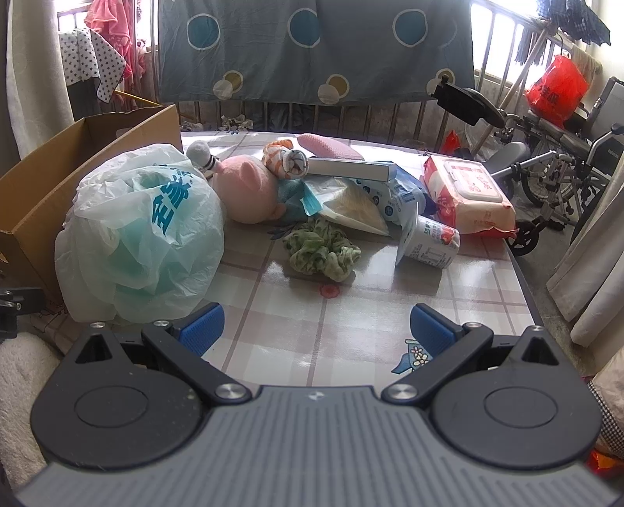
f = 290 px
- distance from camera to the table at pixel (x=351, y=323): 10.4in
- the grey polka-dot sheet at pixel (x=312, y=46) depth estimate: 48.6in
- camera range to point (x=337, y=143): 19.1in
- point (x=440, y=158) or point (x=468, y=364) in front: point (x=468, y=364)
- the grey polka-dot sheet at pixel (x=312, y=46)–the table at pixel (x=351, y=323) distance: 55.9in
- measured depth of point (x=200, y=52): 49.8in
